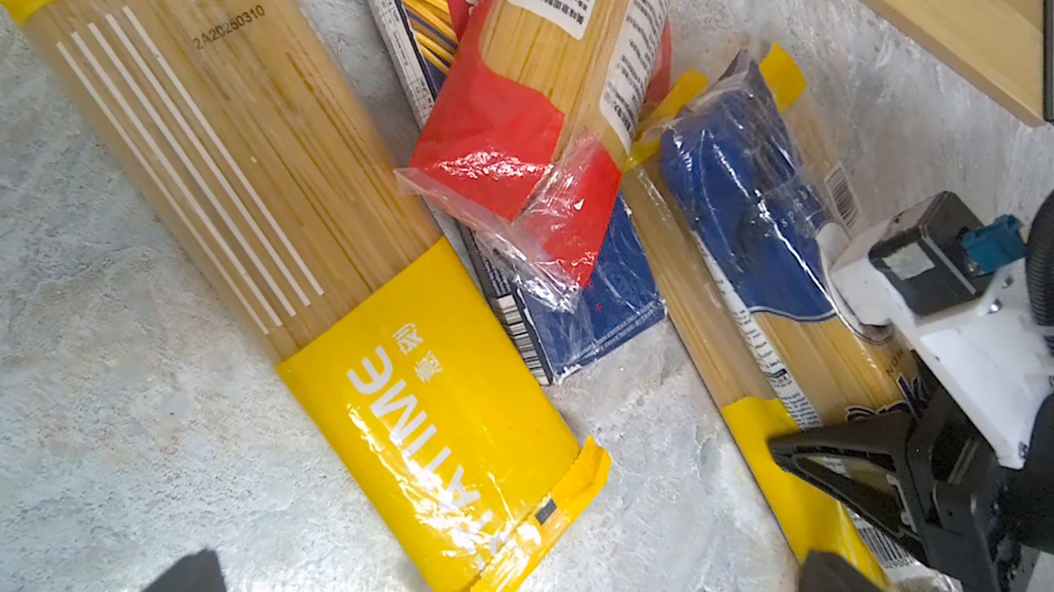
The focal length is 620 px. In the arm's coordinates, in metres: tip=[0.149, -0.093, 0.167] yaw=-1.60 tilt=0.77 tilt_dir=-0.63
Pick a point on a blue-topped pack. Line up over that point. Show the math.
Blue-topped pack: pixel (747, 205)
Where the gripper would land: (328, 424)
Offset right in the picture ≈ 0.154 m
Offset up in the picture ≈ 0.076 m
Picture right, in the arm's axes = (cos(yaw), sin(yaw)) = (cos(-1.60), sin(-1.60)) = (-0.029, -1.000)
Picture up, in the arm's axes = (-sin(yaw), cos(yaw)) = (1.000, -0.029)
Move = offset right * picture right + offset up * picture up = 0.154 * (-0.029, -1.000) + 0.076 * (1.000, -0.029) = (0.072, -0.156) m
Target = tip + move = (0.149, -0.093) + (0.072, -0.156) = (0.221, -0.249) m
Length of the move = sqrt(0.072^2 + (-0.156)^2) = 0.172 m
Already lined up (within 0.02 m)? 0.172 >= 0.02, so no
